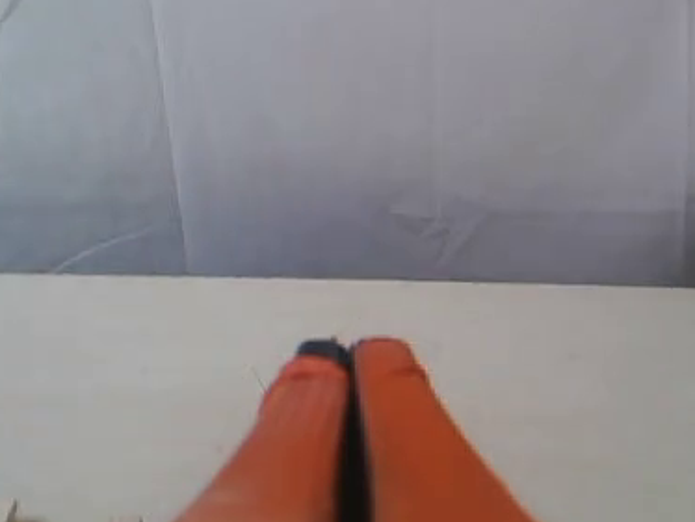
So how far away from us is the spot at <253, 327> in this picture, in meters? ~0.706 meters
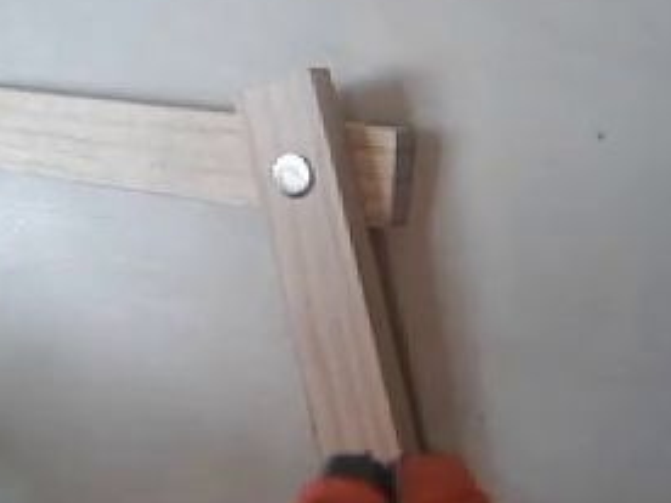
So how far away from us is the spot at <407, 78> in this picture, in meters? ~0.214 meters
